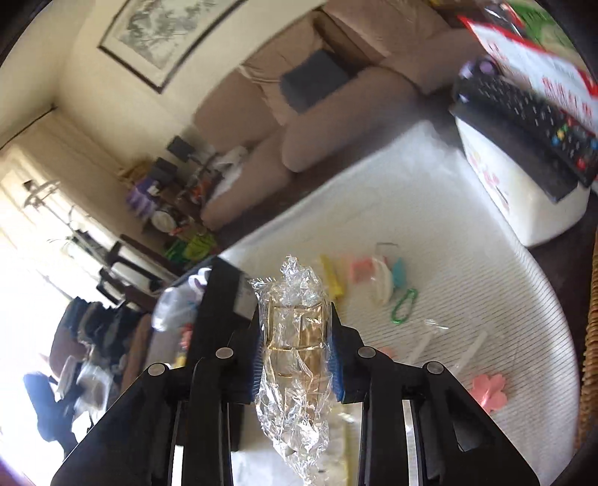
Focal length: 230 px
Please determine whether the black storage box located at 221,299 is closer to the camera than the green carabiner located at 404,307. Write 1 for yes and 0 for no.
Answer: 0
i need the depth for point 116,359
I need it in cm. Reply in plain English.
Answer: I'd say 81.1 cm.
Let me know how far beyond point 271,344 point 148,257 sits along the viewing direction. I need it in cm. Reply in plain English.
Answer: 120.8 cm, approximately.
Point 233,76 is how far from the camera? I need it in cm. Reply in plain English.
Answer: It's about 108.6 cm away.
